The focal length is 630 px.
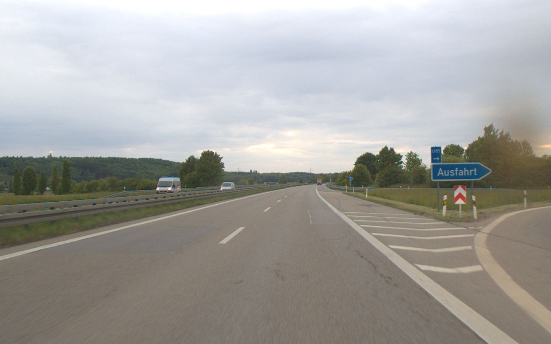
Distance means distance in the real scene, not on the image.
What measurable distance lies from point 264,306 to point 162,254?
6.00 m

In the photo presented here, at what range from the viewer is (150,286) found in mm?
9272

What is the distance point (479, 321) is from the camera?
22.2 ft

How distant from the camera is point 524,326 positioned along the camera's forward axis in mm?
6569

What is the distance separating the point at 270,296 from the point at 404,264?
160 inches

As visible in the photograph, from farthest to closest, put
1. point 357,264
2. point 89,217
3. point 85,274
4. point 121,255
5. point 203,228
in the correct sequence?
point 89,217
point 203,228
point 121,255
point 357,264
point 85,274

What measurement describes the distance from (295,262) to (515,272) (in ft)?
13.2

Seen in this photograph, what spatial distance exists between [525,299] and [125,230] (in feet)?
47.1

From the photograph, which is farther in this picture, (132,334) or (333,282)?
(333,282)

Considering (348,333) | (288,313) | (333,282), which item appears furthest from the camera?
(333,282)

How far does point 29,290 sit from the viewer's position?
9008 millimetres

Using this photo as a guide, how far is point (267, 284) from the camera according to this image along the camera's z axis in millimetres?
9404

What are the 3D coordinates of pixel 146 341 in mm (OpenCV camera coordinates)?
(-1227, 1546, 6063)

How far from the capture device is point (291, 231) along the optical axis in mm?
19454

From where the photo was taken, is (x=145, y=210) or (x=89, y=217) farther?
(x=145, y=210)

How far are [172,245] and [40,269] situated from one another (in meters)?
4.23

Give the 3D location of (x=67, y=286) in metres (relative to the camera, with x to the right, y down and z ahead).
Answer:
(-3.03, 1.60, 9.36)

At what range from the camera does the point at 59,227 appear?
19.6 metres

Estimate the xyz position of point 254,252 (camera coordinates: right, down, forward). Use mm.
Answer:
(-449, 1679, 13655)

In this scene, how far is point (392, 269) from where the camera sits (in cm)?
1100

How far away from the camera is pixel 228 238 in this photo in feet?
55.9

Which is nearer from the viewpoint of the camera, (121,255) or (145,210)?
(121,255)

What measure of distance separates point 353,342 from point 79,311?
11.1ft
